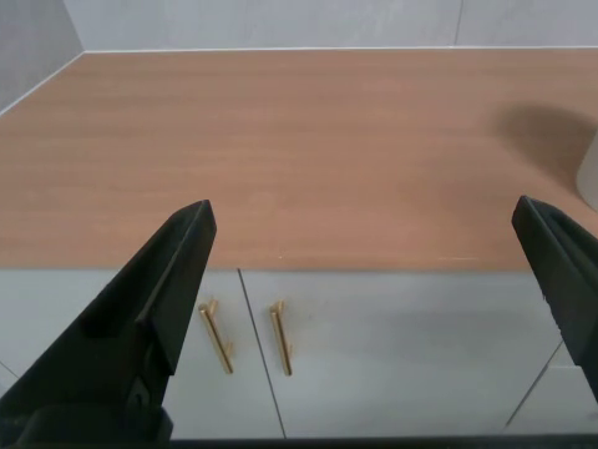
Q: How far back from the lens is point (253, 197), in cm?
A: The z-distance from the camera to point (253, 197) is 48.9 cm.
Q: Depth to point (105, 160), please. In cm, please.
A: From the viewpoint of this photo, point (105, 160) is 57.3 cm away.
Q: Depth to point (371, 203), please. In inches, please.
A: Seen from the camera, point (371, 203) lies at a depth of 18.4 in.
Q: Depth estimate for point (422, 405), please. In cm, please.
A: The camera sees point (422, 405) at a depth of 69.9 cm.
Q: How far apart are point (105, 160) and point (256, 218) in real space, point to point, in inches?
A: The direct distance between point (105, 160) and point (256, 218) works out to 10.0 in.
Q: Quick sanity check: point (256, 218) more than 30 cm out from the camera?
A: Yes.
